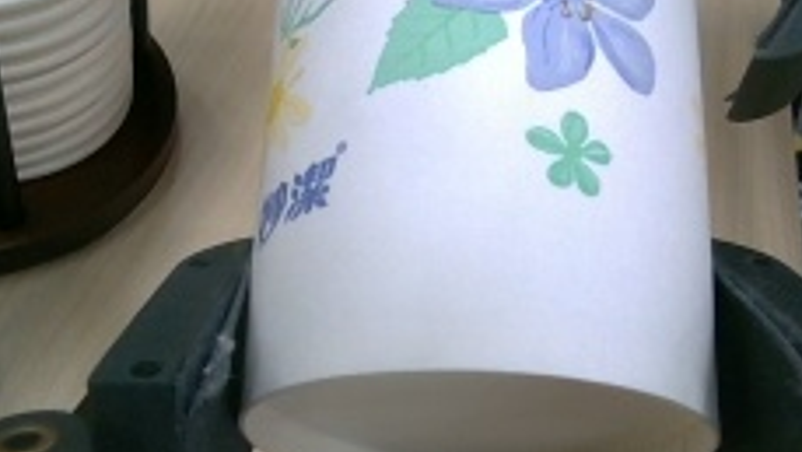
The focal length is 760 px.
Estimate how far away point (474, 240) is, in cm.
6.4
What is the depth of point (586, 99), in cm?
7.0
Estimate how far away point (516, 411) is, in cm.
7.0
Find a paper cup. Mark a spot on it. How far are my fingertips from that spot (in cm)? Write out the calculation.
Where the fingertips would meet: at (464, 296), depth ≈ 11.4 cm
Paper cup: at (485, 285), depth ≈ 6.3 cm
Forward = object depth - fingertip depth = 6.3 - 11.4 = -5.1 cm
Right of the fingertips ≈ -0.3 cm
Down from the fingertips ≈ -0.4 cm
Total distance = √(forward² + right² + down²) = √((-5.1)² + (-0.3)² + (-0.4)²) = 5.1 cm
